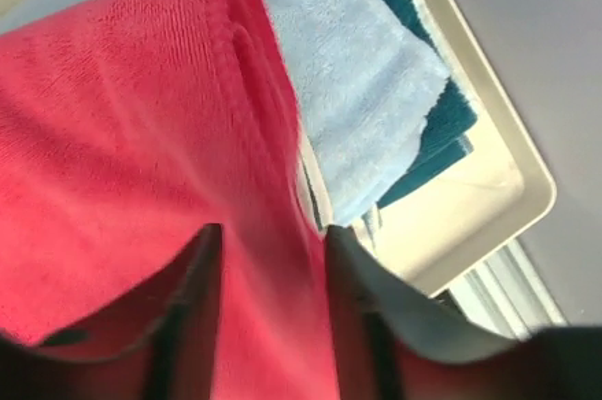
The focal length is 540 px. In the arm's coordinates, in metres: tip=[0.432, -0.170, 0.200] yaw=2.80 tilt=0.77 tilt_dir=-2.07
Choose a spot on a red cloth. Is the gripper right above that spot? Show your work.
Red cloth: pixel (37, 176)
Spot straight below the gripper: (269, 231)
Gap right in the image: about -0.075 m
Gap up in the image: about 0.014 m
Image right, in the arm's axes = (cos(yaw), sin(yaw)) = (cos(2.80), sin(2.80)) = (-0.942, 0.335)
Image up, in the arm's axes = (-sin(yaw), cos(yaw)) = (-0.335, -0.942)
Move = gap right * image right + gap up * image up = -0.075 * (-0.942, 0.335) + 0.014 * (-0.335, -0.942) = (0.066, -0.038) m
Target = tip + move = (0.432, -0.170) + (0.066, -0.038) = (0.498, -0.208) m
Distance to move = sqrt(0.066^2 + (-0.038)^2) = 0.076 m
Lined up (within 0.02 m)? 0.076 >= 0.02, so no
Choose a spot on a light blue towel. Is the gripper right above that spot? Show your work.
Light blue towel: pixel (366, 80)
Spot straight below the gripper: (269, 231)
Gap right in the image: about 0.055 m
Gap up in the image: about 0.048 m
Image right, in the arm's axes = (cos(yaw), sin(yaw)) = (cos(2.80), sin(2.80)) = (-0.942, 0.335)
Image up, in the arm's axes = (-sin(yaw), cos(yaw)) = (-0.335, -0.942)
Move = gap right * image right + gap up * image up = 0.055 * (-0.942, 0.335) + 0.048 * (-0.335, -0.942) = (-0.068, -0.027) m
Target = tip + move = (0.432, -0.170) + (-0.068, -0.027) = (0.364, -0.197) m
Distance to move = sqrt((-0.068)^2 + (-0.027)^2) = 0.073 m
Lined up (within 0.02 m)? 0.073 >= 0.02, so no
